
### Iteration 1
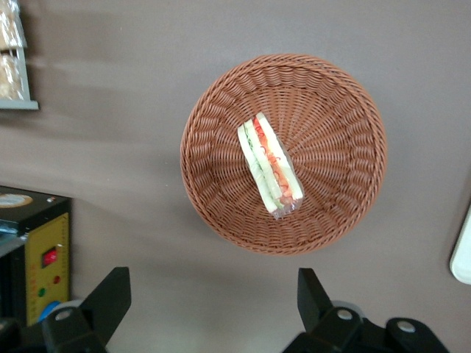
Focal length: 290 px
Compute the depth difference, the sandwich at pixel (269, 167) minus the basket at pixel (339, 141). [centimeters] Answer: -6.5 cm
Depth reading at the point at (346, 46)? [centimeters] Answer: 42.1 cm

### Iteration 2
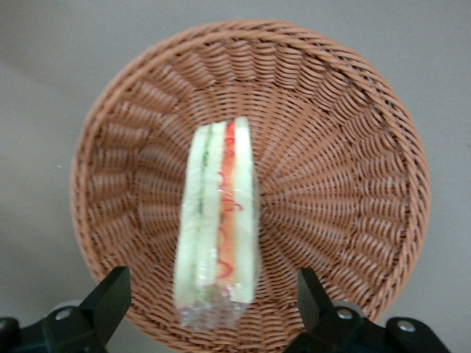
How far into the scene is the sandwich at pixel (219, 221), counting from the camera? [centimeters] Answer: 18.9 cm
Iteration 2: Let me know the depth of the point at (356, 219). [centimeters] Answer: 27.1 cm
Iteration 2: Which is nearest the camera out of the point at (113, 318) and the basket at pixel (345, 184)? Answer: The point at (113, 318)
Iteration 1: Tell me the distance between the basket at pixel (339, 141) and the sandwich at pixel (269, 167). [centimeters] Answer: 13.9 cm
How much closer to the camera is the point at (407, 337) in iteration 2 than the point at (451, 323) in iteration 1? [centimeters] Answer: 42.1 cm
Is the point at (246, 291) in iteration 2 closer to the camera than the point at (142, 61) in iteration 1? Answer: Yes
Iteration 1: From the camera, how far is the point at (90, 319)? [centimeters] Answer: 11.1 cm
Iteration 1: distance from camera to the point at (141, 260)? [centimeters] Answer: 53.1 cm
